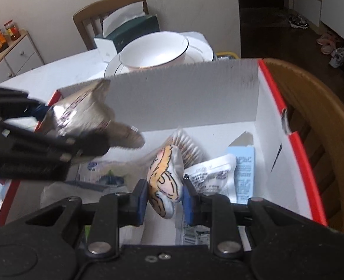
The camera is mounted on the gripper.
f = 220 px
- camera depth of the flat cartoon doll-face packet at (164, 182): 14.0 cm
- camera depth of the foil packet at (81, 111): 18.7 cm
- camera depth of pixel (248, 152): 22.9 cm
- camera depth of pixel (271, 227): 6.4 cm
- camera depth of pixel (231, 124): 31.7 cm
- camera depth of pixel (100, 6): 98.4 cm
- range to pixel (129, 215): 9.7 cm
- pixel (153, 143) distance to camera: 32.2 cm
